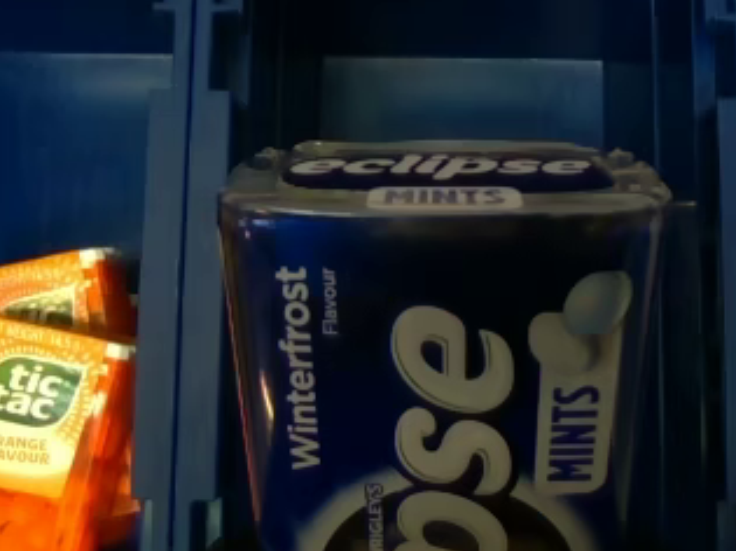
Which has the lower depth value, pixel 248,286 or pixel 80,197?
pixel 248,286
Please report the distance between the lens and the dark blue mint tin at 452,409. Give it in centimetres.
6.8 cm
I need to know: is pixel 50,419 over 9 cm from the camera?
yep
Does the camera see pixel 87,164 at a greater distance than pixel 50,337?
yep
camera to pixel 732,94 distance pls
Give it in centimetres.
12.9 cm
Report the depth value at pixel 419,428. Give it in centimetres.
6.8 cm
